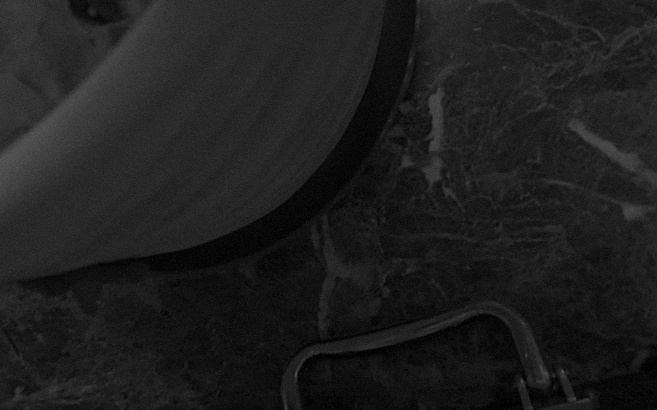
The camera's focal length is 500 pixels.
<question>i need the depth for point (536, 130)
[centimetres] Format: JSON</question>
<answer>{"estimate_cm": 22.4}</answer>
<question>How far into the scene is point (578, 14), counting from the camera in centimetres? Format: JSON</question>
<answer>{"estimate_cm": 22.3}</answer>
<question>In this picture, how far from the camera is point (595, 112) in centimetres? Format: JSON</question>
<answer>{"estimate_cm": 22.2}</answer>
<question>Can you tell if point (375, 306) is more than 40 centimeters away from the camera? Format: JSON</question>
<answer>{"estimate": false}</answer>
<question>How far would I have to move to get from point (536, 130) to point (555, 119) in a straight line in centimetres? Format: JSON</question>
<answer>{"estimate_cm": 0.9}</answer>
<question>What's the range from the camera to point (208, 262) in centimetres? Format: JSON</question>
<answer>{"estimate_cm": 22.0}</answer>
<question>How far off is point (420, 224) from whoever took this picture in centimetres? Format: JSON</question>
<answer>{"estimate_cm": 22.7}</answer>
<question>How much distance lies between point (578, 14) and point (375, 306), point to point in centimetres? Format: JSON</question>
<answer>{"estimate_cm": 14.4}</answer>
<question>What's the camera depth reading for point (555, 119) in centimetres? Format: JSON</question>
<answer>{"estimate_cm": 22.3}</answer>
